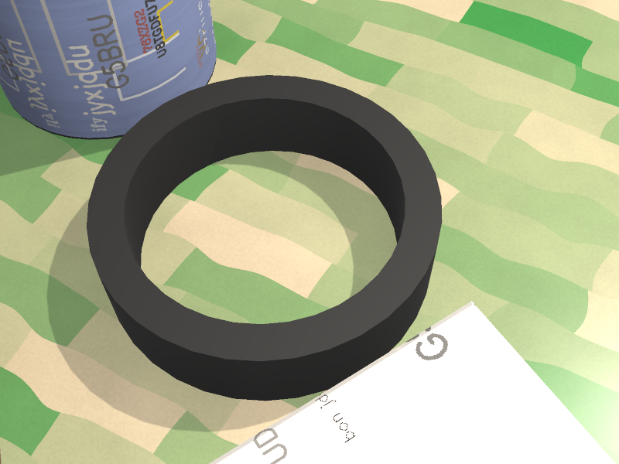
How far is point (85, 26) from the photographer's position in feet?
0.695

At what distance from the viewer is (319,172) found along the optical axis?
0.804ft

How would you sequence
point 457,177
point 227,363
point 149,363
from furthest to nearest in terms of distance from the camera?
point 457,177
point 149,363
point 227,363

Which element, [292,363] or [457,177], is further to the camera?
[457,177]

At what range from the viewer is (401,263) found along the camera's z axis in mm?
197

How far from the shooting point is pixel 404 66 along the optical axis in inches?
10.71

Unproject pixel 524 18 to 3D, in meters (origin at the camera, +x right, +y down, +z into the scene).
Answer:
(0.080, -0.079, 0.286)

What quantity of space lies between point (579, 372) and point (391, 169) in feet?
0.246

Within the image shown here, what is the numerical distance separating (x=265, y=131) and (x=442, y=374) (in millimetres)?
154

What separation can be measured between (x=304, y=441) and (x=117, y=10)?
154 mm

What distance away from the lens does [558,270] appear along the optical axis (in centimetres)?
22.4

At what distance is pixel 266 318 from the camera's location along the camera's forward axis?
0.707 feet

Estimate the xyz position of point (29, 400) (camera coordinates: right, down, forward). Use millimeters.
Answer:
(-74, 44, 202)

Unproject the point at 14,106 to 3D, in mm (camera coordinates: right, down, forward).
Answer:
(-97, -41, 253)

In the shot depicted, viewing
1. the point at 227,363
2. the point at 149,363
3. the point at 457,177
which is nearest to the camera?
the point at 227,363

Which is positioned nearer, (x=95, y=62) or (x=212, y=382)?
(x=212, y=382)

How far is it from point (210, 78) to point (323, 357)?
0.124 metres

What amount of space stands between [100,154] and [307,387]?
107mm

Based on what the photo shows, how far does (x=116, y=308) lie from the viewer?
0.199 metres

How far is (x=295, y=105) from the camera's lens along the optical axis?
0.232 meters

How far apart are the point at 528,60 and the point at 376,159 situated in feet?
0.274

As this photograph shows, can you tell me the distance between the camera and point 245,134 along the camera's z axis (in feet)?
0.797
